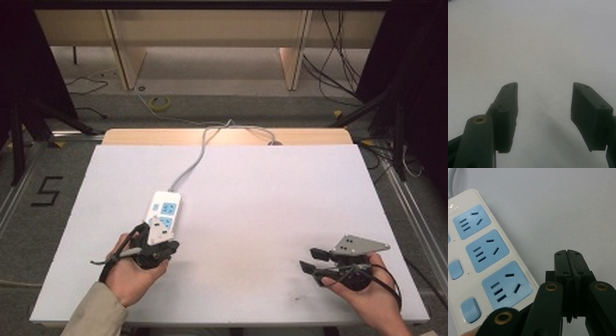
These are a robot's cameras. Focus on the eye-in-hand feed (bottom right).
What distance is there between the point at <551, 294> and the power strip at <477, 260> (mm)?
101mm
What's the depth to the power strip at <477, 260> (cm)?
14.8cm
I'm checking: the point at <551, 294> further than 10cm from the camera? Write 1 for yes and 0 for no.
0
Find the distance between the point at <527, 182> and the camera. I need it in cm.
22.2cm
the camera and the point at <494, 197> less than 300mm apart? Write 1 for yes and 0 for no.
1
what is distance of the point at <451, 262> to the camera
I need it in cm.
15.4cm
